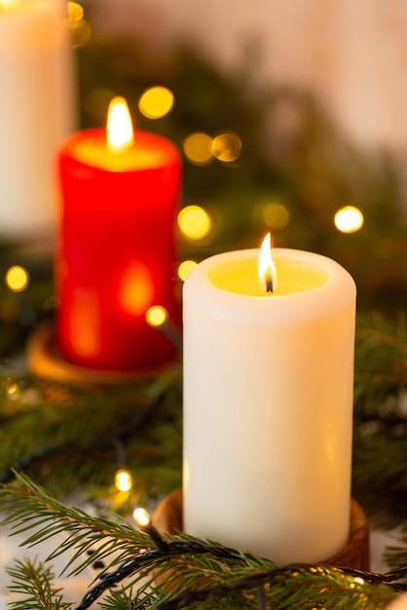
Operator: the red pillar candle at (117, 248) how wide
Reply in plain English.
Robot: Around 2.4 in, I'd say.
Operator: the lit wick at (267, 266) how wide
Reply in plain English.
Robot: Around 0.2 in, I'd say.
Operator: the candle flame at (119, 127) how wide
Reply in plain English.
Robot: Around 0.5 in, I'd say.
